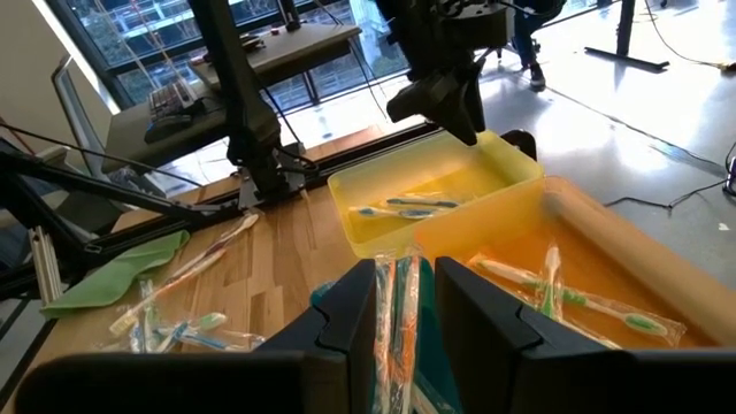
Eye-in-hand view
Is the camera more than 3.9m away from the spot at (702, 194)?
No

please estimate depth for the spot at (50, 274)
I'd say 58.8cm.

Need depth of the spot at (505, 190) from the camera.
43.2cm from the camera.

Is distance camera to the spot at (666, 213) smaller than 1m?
No

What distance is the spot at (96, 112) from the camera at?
Around 279.6cm.

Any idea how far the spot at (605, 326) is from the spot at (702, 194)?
My estimate is 169.0cm.

